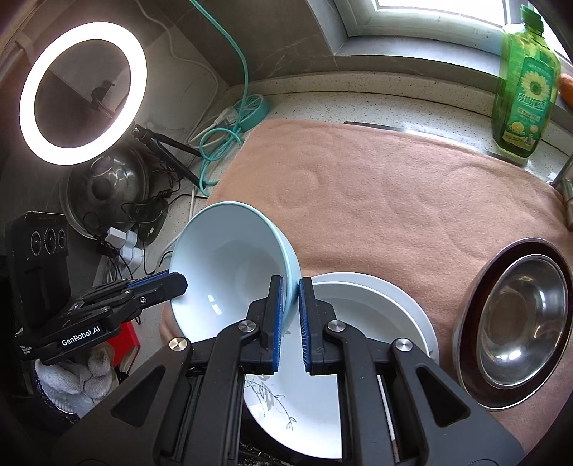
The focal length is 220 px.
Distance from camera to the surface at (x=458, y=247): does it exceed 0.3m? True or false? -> false
